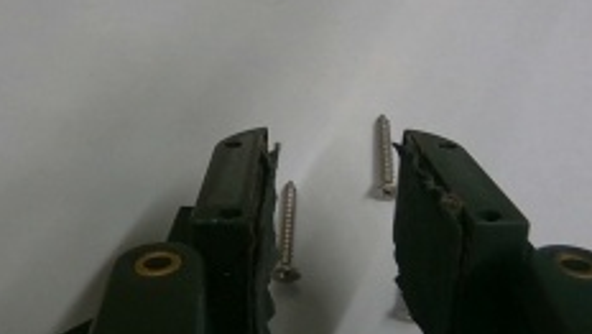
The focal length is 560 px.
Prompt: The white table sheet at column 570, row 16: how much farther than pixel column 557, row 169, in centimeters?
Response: 3 centimeters.

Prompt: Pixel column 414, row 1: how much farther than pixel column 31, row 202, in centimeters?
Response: 5 centimeters.

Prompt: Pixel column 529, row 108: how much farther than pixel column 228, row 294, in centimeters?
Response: 8 centimeters.

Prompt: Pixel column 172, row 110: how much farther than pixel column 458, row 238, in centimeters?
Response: 6 centimeters.

